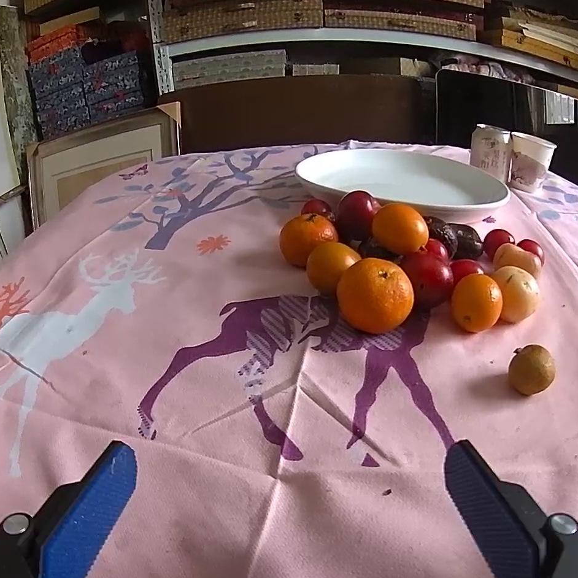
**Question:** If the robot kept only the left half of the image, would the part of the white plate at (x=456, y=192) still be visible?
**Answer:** no

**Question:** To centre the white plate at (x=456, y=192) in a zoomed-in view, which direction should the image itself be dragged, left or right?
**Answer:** left

